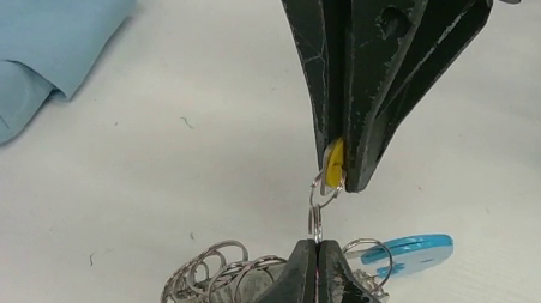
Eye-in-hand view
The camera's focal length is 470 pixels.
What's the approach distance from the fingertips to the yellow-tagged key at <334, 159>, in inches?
1.1 inches along the approach axis.
